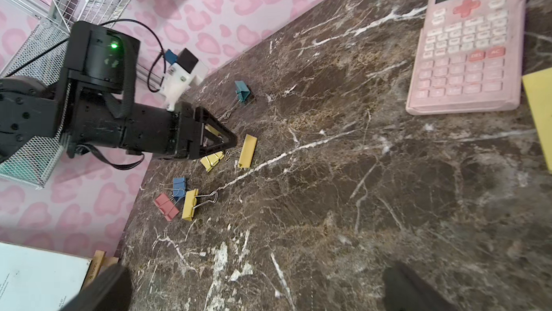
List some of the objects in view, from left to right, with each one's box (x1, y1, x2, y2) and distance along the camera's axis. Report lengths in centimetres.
1. red binder clip: [154, 193, 179, 222], 53.6 cm
2. blue binder clip: [172, 177, 186, 200], 56.0 cm
3. yellow sticky note: [182, 189, 198, 221], 49.7 cm
4. yellow binder clip: [182, 189, 218, 221], 49.2 cm
5. blue binder clip: [235, 81, 251, 103], 53.6 cm

